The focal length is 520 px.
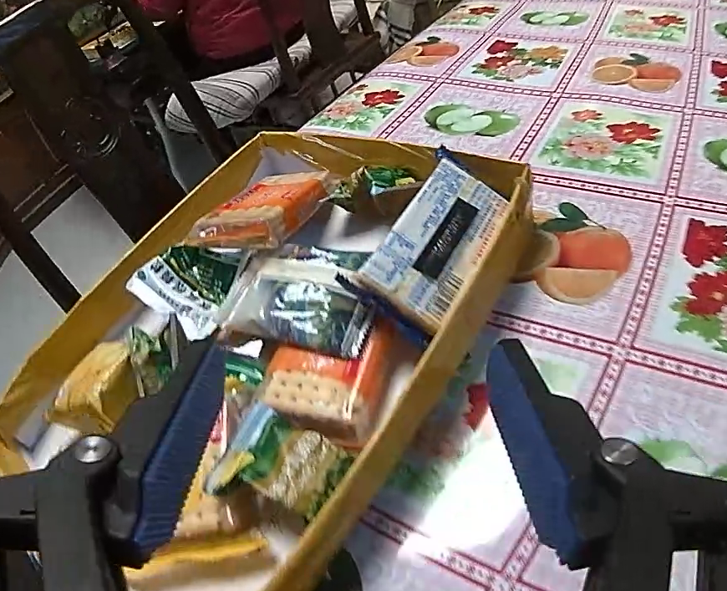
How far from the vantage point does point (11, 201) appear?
229.8cm

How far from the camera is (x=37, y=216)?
243.3 cm

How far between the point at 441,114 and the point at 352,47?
111.6 centimetres

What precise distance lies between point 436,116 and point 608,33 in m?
0.237

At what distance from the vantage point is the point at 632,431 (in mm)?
199

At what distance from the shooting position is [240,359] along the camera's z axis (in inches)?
10.60

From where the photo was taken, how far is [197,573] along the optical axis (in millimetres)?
207

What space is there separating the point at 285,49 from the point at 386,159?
1023 mm

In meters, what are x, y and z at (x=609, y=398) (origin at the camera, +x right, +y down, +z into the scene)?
(0.111, 0.050, 0.214)

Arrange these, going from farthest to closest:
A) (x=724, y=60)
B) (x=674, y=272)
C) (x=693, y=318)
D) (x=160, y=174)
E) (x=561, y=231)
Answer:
(x=160, y=174) → (x=724, y=60) → (x=561, y=231) → (x=674, y=272) → (x=693, y=318)

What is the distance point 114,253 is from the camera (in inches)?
76.21

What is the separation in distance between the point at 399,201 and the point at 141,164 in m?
0.501

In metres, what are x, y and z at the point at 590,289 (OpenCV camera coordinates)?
(0.122, 0.000, 0.259)

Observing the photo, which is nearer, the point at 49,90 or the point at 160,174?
the point at 49,90

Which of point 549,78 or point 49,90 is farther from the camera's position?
point 49,90

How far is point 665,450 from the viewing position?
0.614 ft

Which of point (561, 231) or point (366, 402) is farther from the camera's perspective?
point (561, 231)

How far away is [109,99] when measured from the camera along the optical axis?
624mm

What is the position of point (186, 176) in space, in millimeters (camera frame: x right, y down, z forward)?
(-685, -446, 1869)

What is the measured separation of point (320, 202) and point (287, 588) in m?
0.233

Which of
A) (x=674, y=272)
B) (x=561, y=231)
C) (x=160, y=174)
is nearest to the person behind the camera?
(x=674, y=272)

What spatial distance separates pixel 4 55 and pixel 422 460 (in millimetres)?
645

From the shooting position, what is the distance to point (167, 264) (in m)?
0.304
